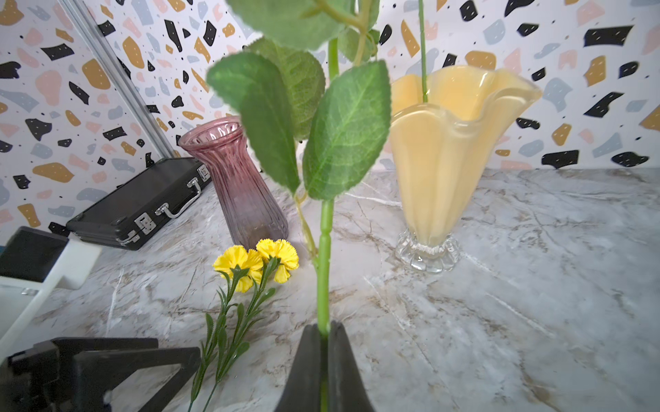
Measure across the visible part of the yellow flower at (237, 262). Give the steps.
True span: about 7.0 cm
Edges: (225, 251), (259, 282)
Span in the image = sqrt((259 - 225)^2 + (282 - 251)^2) = 46 px
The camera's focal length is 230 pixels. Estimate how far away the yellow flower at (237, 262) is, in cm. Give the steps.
Depth = focal length * true span / span in the image = 230 * 7.0 / 46 = 35.0 cm
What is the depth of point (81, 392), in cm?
13.5
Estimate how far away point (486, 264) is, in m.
0.33
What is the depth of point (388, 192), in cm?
48.9
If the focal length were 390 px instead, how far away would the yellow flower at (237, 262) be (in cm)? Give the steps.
Depth = focal length * true span / span in the image = 390 * 7.0 / 46 = 59.3 cm
